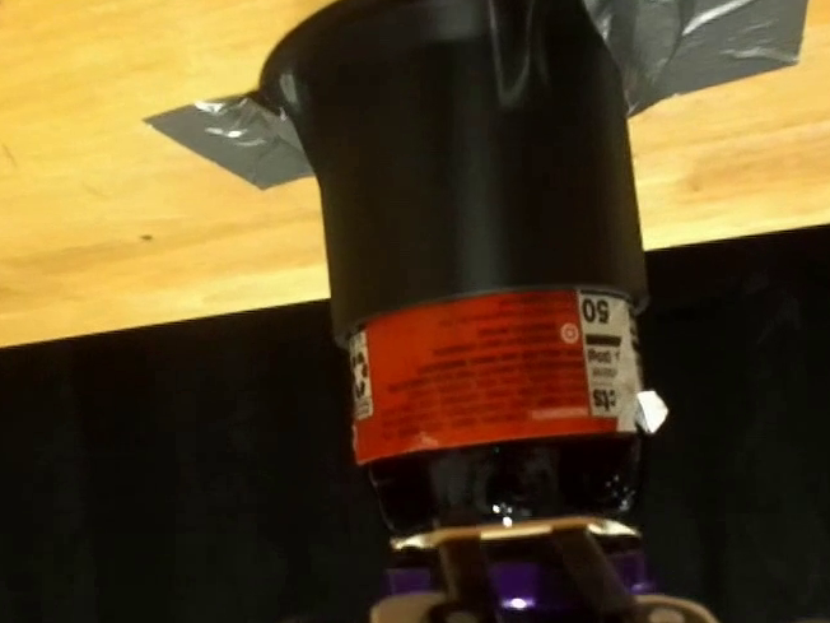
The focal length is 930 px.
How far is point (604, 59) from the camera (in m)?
0.224
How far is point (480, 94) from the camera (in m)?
0.209
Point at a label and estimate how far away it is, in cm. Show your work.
Position in the image: (506, 367)
Edges: (352, 387), (635, 354)
Apparent size = √((635 - 352)² + (387 - 354)²) = 285 px
Actual size ≈ 6.8 cm
Depth = focal length · actual size / apparent size = 930 · 6.8 / 285 = 22.2 cm
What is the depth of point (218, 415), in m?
0.761
